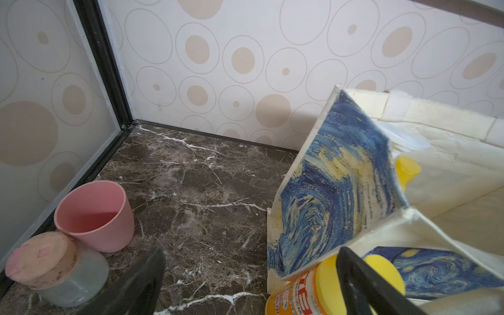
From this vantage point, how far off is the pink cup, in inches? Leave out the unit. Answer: 11.2
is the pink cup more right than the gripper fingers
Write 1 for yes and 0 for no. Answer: 0
